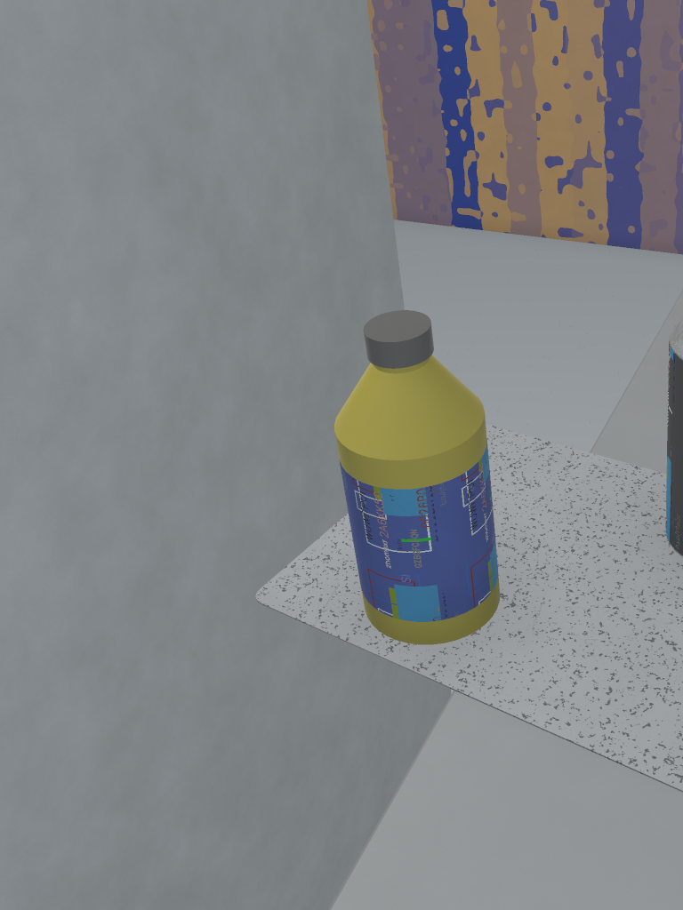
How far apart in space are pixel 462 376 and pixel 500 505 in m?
1.966

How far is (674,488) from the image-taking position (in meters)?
0.566

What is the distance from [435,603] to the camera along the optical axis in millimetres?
544

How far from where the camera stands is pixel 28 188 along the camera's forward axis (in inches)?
26.30

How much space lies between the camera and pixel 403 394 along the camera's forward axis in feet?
1.640

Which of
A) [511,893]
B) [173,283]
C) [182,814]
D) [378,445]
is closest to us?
[511,893]

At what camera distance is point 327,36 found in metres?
0.937

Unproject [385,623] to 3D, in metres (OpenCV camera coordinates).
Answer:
(0.022, 0.083, 0.563)

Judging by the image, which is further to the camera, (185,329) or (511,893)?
(185,329)

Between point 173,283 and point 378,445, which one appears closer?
point 378,445

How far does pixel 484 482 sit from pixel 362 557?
0.232ft

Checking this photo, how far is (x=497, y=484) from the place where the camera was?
66.2cm

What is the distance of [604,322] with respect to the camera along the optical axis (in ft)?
8.895

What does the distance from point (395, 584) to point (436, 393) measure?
9.8 cm

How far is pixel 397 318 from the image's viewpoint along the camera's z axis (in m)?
0.508

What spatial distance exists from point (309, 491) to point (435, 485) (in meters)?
0.525

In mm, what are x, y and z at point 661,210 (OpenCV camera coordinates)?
(818, -627, 2924)
